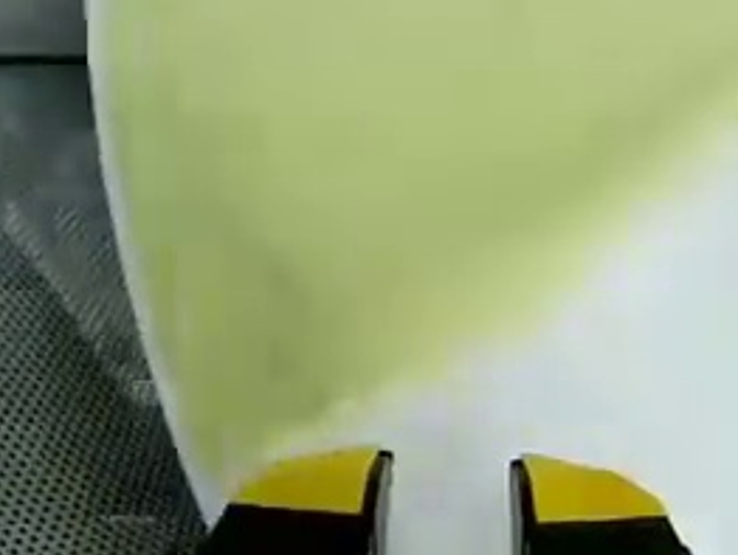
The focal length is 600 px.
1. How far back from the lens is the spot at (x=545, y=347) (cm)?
15.3
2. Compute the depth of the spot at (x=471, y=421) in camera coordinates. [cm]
15.2
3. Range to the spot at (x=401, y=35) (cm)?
19.2
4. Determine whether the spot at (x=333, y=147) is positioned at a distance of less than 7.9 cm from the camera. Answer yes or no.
no
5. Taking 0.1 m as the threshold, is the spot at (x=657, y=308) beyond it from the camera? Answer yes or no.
yes
